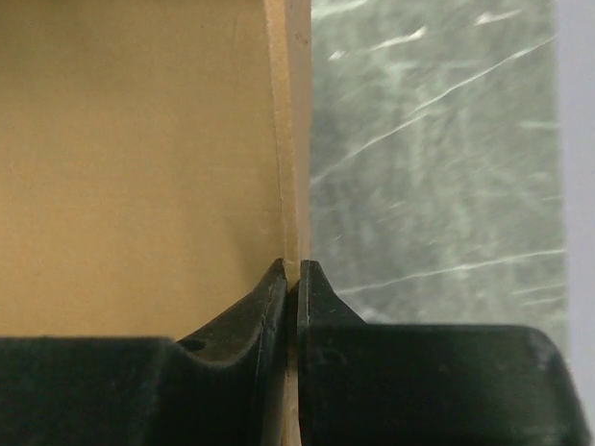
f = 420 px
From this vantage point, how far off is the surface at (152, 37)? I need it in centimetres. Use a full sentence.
The distance from the camera to the surface at (152, 37) is 16.7cm.
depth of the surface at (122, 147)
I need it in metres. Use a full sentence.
The range from the camera to the surface at (122, 147) is 0.183m.
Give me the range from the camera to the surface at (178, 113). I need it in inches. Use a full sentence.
The surface at (178, 113) sits 6.8in from the camera.
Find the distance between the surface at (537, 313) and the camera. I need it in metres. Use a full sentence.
From the lens, the surface at (537, 313) is about 0.493m away.
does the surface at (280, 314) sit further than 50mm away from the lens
yes
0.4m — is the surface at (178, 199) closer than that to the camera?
yes
